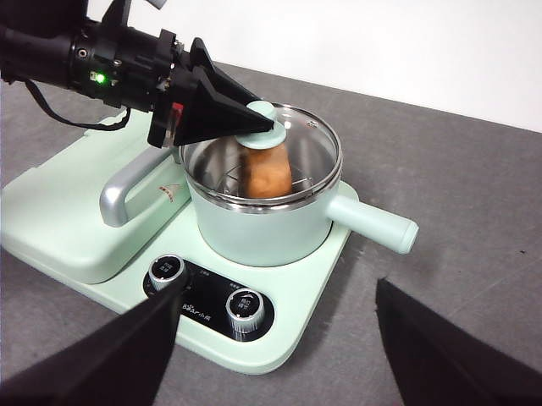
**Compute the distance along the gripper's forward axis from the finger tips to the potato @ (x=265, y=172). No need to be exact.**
25 centimeters.

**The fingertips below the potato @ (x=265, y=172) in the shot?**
Yes.

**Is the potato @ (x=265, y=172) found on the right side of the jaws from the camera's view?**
No.

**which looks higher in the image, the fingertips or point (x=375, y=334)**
In the image, the fingertips appear higher than point (x=375, y=334).

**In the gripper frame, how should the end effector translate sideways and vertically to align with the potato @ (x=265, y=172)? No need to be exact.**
Left by 1 centimeter, down by 3 centimeters.

